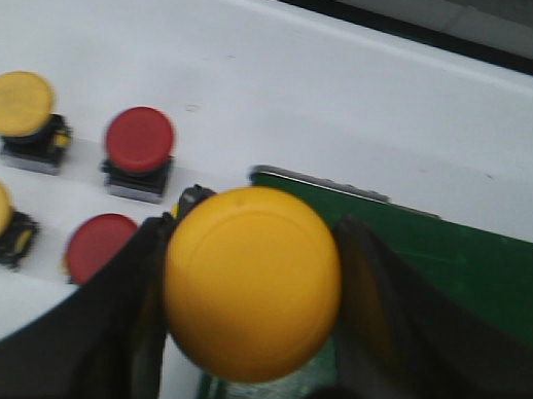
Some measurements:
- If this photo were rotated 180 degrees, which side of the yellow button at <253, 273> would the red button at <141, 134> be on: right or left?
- right
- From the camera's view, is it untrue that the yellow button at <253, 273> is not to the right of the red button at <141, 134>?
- yes
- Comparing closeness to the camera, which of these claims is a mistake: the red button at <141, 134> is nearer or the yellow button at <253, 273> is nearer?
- the red button is nearer
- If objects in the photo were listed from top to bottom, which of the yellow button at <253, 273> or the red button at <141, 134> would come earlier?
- the red button
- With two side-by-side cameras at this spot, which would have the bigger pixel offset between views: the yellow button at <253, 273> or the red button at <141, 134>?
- the yellow button
